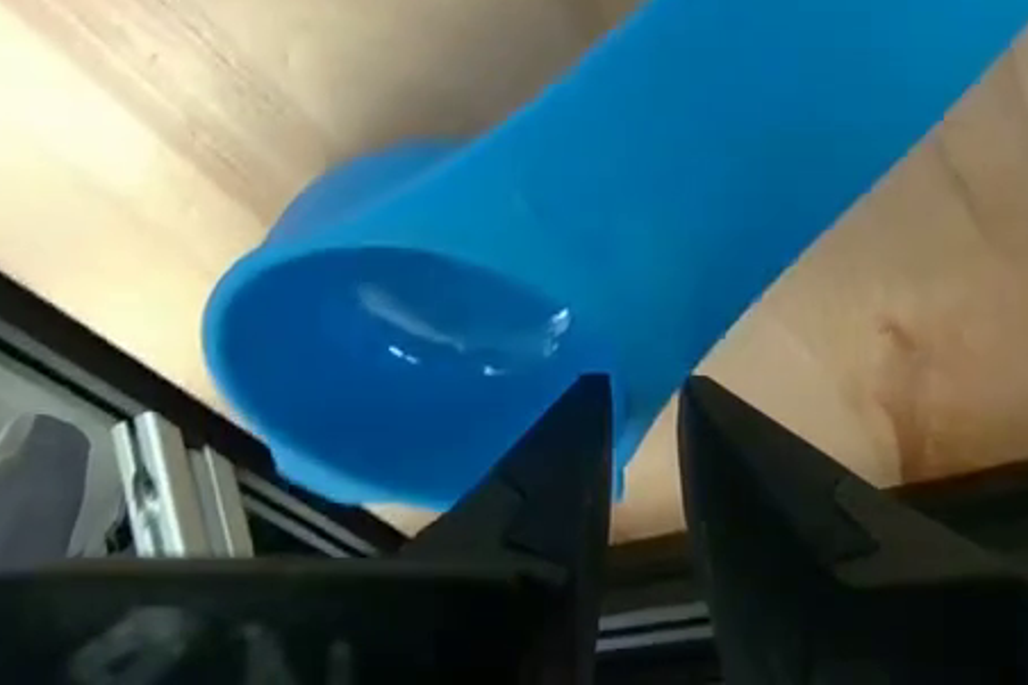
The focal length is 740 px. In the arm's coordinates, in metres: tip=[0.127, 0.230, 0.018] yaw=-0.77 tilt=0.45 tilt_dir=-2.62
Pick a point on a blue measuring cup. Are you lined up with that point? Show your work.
Blue measuring cup: pixel (603, 230)
Going straight down, the gripper lands at: (661, 237)
Offset right in the picture ≈ -0.008 m
Offset up in the picture ≈ 0.027 m
Picture right, in the arm's axes = (cos(yaw), sin(yaw)) = (cos(-0.77), sin(-0.77)) = (0.718, -0.696)
Picture up, in the arm's axes = (-sin(yaw), cos(yaw)) = (0.696, 0.718)
Move = offset right × picture right + offset up × picture up = -0.008 × (0.718, -0.696) + 0.027 × (0.696, 0.718) = (0.013, 0.025) m
Target = tip + move = (0.127, 0.230) + (0.013, 0.025) = (0.140, 0.255) m
Length of the move = √(0.013² + 0.025²) = 0.028 m
Lined up (within 0.02 m)? 0.028 ≥ 0.02, so no
